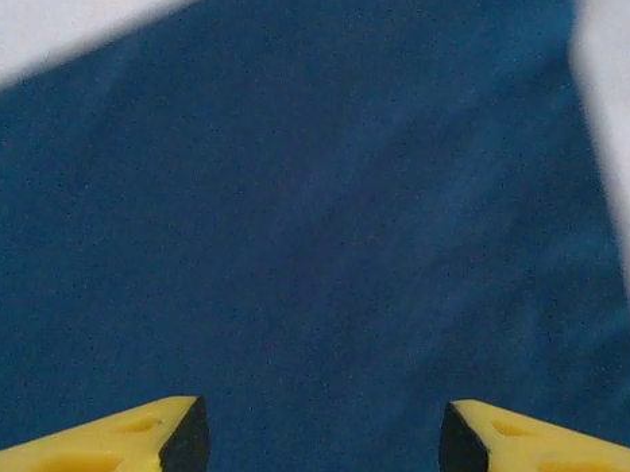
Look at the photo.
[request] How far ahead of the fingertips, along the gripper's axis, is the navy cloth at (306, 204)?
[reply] approximately 10.4 cm
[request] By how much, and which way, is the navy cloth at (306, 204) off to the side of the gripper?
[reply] 0.6 cm left
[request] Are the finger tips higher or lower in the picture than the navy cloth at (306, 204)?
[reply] lower
